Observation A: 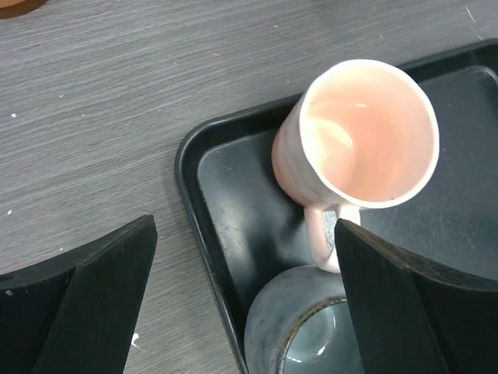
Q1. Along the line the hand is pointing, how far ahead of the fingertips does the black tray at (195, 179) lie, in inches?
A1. around 3.0 inches

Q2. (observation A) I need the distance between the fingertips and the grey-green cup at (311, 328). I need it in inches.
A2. around 5.1 inches

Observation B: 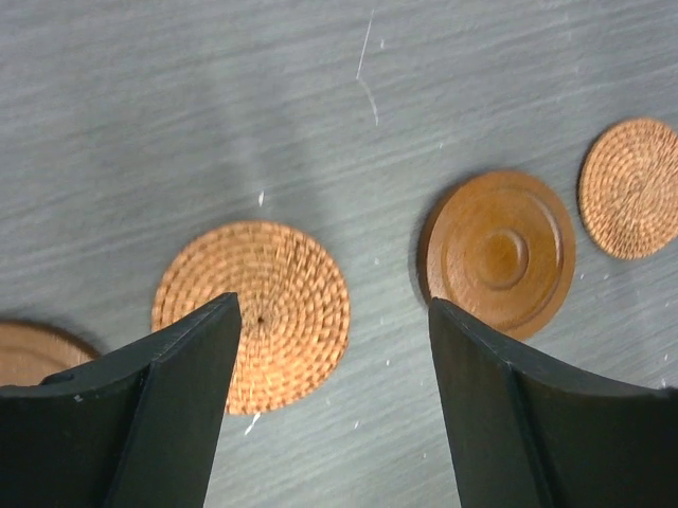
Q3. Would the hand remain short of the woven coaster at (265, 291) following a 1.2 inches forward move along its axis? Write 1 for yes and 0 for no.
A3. 1

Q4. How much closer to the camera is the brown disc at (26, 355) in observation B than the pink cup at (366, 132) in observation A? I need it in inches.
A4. 1.7 inches

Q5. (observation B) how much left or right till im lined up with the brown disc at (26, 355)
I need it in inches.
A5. left: 5.7 inches

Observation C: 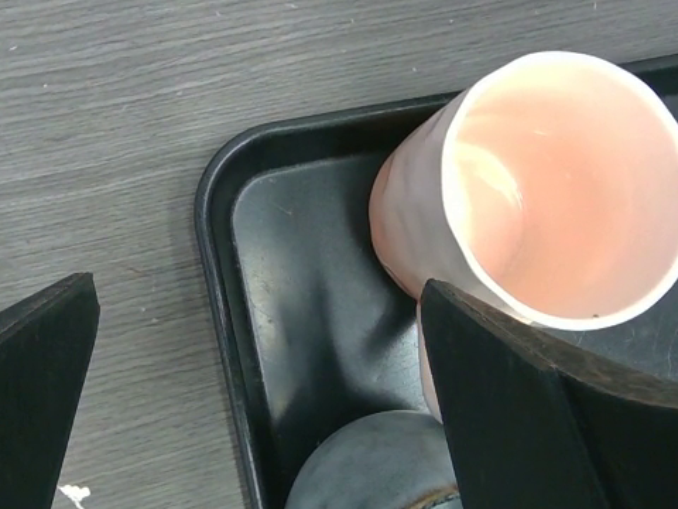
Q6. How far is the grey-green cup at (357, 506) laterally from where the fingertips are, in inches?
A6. right: 1.2 inches

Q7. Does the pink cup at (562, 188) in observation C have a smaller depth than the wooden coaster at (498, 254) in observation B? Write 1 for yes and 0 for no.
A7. 1

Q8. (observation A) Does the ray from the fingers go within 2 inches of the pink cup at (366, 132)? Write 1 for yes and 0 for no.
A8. 0

